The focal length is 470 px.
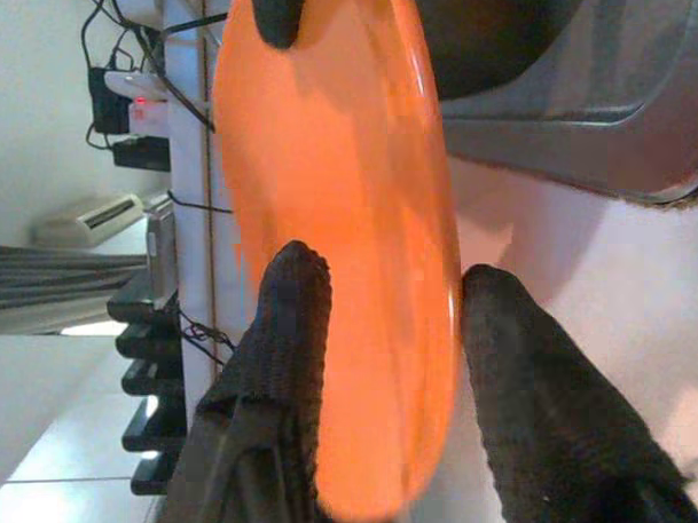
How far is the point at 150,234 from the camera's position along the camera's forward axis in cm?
51.0

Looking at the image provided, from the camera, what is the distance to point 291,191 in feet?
0.747

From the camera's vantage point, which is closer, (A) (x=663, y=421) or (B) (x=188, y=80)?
(A) (x=663, y=421)

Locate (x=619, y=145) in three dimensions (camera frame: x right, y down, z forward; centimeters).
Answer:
(7.6, -3.2, 12.7)

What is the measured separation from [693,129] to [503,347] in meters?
0.073

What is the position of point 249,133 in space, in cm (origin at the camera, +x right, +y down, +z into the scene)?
(-5.5, -7.1, 25.6)

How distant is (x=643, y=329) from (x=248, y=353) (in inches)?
4.34

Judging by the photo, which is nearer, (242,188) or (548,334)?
(548,334)

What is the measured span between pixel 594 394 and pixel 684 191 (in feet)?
0.224

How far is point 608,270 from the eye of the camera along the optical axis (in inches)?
5.41

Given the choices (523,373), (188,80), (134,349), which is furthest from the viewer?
(134,349)

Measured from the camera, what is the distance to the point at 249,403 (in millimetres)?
61

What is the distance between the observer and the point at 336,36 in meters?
0.149

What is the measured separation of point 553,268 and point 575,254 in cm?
1.5

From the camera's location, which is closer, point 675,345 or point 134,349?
point 675,345

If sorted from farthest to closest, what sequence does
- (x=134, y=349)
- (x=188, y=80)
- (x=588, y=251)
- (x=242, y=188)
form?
(x=134, y=349) → (x=188, y=80) → (x=242, y=188) → (x=588, y=251)

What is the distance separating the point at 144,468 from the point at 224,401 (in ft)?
2.653

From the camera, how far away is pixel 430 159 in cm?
9.4

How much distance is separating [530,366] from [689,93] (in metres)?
0.083

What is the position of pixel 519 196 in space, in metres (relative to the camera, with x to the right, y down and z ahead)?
(0.072, -0.027, 0.192)

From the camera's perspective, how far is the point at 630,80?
4.90 inches

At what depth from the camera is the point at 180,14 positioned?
47.6cm

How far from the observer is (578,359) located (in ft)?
0.220
